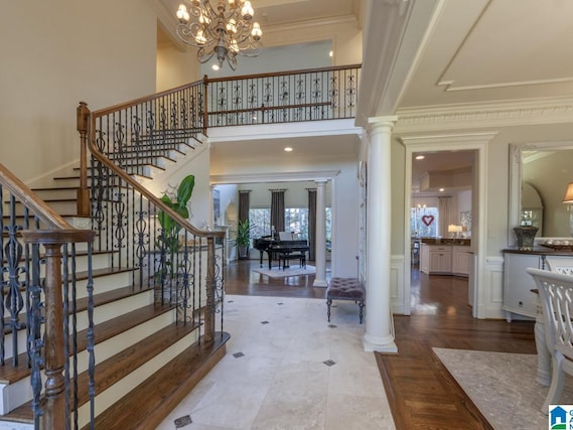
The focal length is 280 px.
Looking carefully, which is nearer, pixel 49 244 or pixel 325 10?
pixel 49 244

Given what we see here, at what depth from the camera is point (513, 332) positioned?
328 centimetres

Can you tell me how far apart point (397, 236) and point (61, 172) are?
16.2 feet

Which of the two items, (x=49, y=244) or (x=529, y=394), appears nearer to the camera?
(x=49, y=244)

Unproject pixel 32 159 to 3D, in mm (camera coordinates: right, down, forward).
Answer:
(-3273, -714, 3655)

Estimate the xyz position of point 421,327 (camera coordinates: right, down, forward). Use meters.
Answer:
(1.70, 1.42, 3.47)

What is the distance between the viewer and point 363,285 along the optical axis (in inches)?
152

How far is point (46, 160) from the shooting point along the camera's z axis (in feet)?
12.6

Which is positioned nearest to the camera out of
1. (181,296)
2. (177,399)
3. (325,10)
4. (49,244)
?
(49,244)

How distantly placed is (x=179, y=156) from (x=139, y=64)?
256 centimetres

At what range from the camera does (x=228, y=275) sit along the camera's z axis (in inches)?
291

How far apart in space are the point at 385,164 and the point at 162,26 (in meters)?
6.50

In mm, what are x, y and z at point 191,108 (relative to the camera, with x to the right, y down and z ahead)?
(-1782, -2018, 5299)

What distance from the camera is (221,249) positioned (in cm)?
468

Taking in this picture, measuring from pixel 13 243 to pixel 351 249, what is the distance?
17.6 feet

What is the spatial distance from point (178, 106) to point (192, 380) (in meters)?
5.32

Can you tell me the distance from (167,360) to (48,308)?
55.2 inches

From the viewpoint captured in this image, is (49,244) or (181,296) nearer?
(49,244)

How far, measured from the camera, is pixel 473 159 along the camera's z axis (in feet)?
13.6

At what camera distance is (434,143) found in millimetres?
3880

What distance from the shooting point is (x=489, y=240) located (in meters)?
3.77

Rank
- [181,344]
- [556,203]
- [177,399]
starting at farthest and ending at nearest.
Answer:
[556,203] → [181,344] → [177,399]

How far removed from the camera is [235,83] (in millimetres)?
8837
